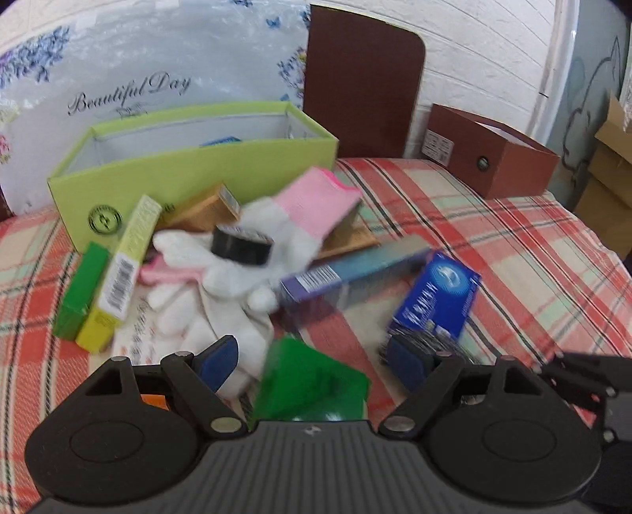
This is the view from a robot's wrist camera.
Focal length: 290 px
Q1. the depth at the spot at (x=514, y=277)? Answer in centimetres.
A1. 29.2 cm

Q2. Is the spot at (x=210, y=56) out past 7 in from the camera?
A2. yes

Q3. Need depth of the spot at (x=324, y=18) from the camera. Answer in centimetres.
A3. 29.0 cm

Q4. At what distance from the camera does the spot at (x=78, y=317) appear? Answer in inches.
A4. 5.6 in

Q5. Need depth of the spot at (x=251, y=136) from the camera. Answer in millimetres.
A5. 366 mm

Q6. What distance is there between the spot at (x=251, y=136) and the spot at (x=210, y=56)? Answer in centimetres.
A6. 12.8 cm

